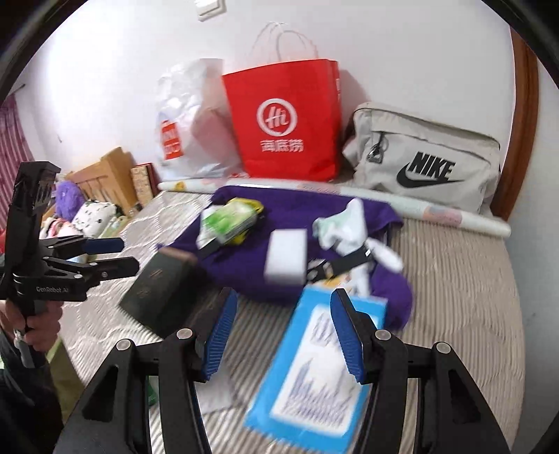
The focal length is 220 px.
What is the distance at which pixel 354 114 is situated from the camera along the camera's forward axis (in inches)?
14.43

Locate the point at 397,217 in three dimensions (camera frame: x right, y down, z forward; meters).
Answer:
(0.187, -0.034, 0.317)

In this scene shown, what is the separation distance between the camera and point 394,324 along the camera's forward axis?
217 millimetres

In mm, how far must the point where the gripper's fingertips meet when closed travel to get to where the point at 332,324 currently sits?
84

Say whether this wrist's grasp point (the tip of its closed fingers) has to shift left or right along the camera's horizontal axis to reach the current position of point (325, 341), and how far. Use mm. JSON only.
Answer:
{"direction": "right", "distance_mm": 36}

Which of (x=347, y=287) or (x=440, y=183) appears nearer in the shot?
(x=347, y=287)

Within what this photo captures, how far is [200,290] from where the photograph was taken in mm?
289

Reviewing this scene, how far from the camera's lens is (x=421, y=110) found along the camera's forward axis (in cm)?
35.8

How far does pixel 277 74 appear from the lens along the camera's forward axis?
12.84 inches

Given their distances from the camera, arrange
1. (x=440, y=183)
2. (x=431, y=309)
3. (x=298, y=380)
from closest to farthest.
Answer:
(x=298, y=380), (x=431, y=309), (x=440, y=183)

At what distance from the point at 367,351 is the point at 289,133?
428mm

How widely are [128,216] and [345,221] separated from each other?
3.729 ft

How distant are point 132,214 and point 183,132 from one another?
56.2 centimetres

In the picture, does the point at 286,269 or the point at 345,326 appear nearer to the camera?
the point at 345,326

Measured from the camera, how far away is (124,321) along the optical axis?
269 millimetres

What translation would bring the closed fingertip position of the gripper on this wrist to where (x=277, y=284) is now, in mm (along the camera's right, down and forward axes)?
(-9, 20, 126)

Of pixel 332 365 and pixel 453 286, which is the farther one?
pixel 453 286

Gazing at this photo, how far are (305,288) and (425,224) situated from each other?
0.282 metres

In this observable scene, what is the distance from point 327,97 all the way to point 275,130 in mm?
133

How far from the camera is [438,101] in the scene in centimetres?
32.3

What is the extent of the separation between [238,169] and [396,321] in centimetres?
48.9

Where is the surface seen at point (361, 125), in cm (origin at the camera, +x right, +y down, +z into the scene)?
(15.3, -22.1, 36.2)

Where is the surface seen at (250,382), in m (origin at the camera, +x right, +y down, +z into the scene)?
(-0.038, 0.164, 0.202)

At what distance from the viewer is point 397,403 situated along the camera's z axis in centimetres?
4.2

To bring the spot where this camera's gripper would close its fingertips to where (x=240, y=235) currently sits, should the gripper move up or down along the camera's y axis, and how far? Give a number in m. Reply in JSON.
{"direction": "up", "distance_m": 0.039}

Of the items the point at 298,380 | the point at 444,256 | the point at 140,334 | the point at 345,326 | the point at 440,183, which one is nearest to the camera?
the point at 345,326

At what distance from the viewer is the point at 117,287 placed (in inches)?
12.75
